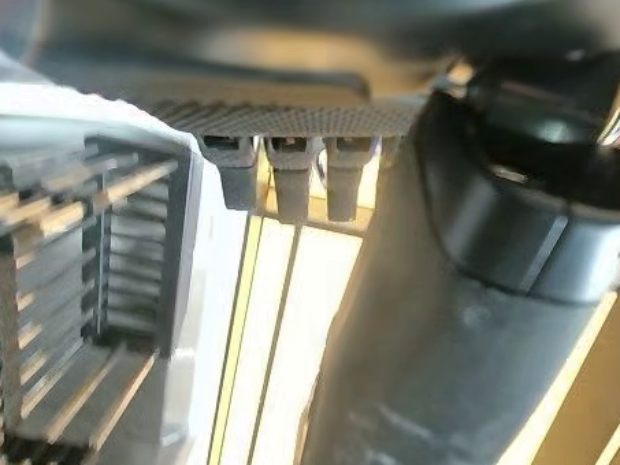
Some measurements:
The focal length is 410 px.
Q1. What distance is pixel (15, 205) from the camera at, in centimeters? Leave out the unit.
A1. 21.7

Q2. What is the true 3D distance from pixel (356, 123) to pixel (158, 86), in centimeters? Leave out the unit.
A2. 3.3

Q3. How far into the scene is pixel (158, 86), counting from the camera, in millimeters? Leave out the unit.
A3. 64

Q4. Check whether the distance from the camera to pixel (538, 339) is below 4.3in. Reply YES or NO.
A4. YES

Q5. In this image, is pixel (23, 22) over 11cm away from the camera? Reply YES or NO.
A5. NO

